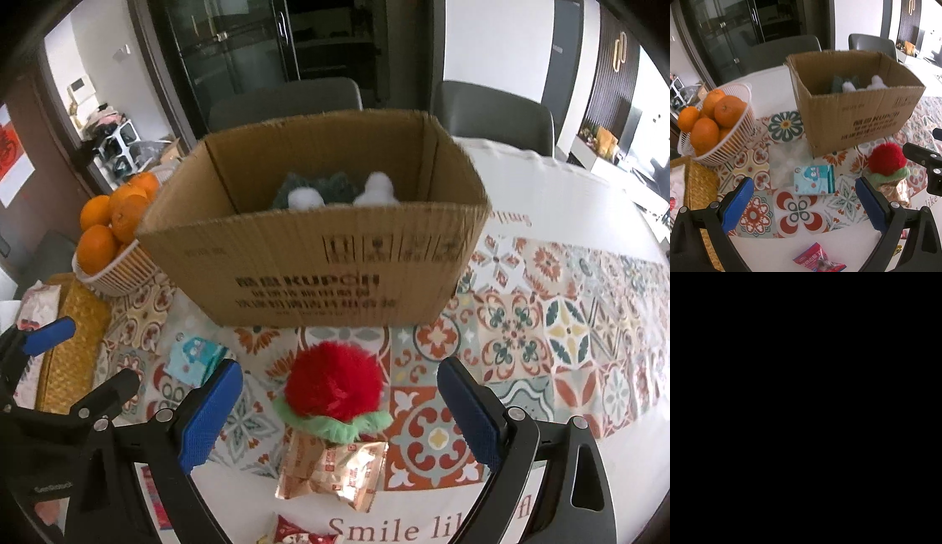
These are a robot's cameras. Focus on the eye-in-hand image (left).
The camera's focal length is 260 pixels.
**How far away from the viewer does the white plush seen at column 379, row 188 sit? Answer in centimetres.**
20 cm.

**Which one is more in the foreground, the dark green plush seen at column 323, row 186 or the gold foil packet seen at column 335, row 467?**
The gold foil packet.

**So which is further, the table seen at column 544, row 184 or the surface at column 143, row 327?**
The table seen at column 544, row 184.

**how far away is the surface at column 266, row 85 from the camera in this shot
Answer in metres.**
1.05 m.

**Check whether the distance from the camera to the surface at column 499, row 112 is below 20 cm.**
No.

